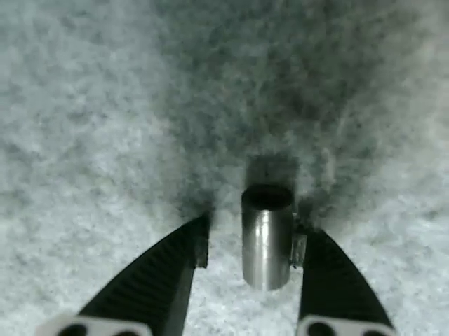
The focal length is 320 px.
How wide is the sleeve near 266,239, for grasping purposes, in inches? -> 0.7in
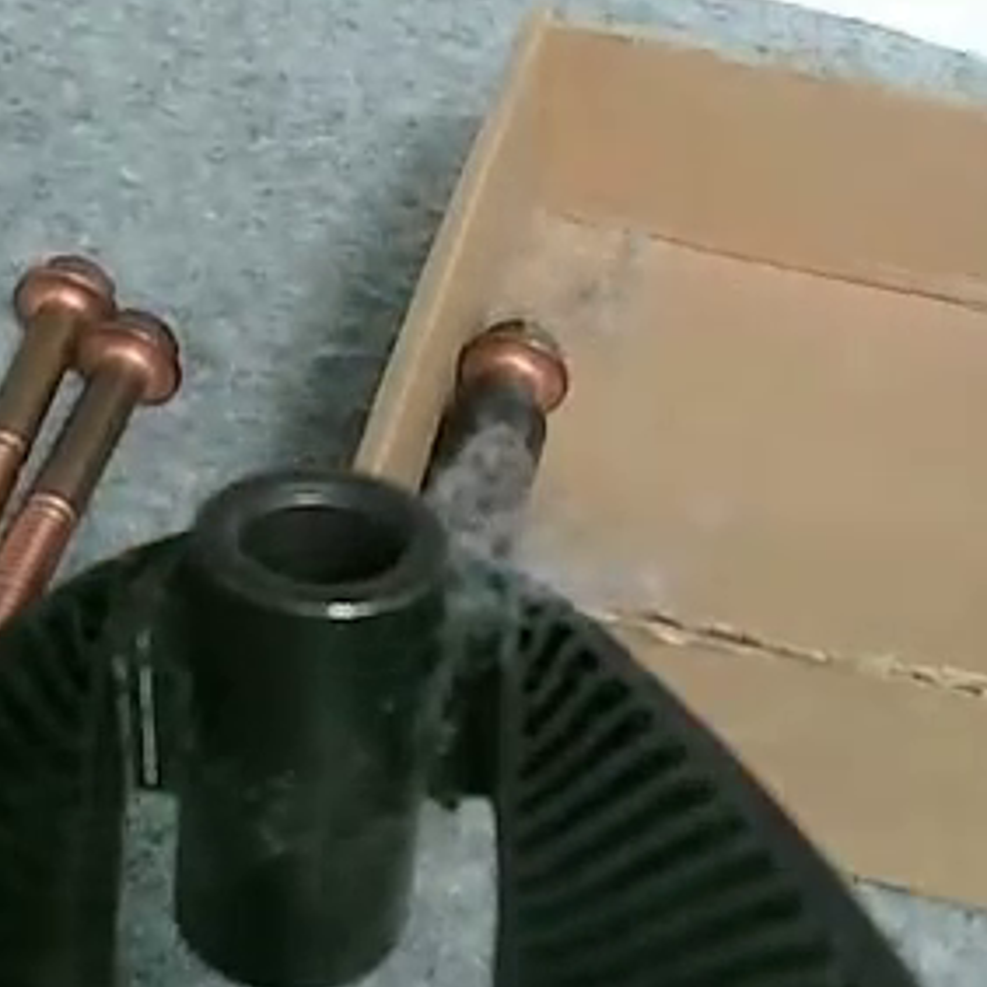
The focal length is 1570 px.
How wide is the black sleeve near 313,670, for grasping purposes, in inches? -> 0.9in
